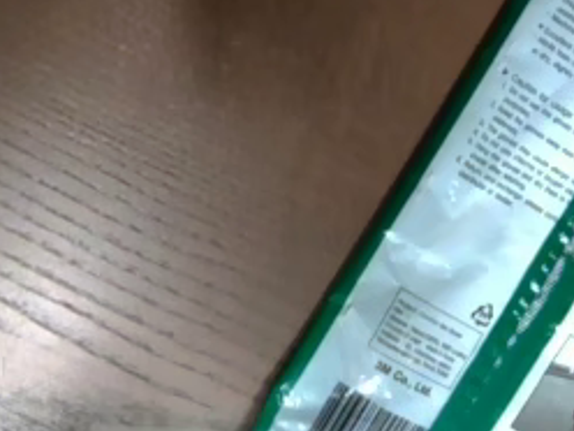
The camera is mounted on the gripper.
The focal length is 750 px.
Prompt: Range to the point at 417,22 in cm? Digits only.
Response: 24.1

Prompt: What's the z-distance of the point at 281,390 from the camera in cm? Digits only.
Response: 25.6

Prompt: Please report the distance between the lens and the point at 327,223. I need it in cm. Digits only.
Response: 25.3

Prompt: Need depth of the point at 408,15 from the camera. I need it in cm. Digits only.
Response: 24.0

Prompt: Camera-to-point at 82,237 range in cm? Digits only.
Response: 24.6

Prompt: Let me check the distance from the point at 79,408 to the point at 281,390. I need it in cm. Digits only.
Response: 6.8

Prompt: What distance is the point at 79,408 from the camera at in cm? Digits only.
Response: 26.0

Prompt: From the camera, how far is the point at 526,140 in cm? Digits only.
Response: 24.4

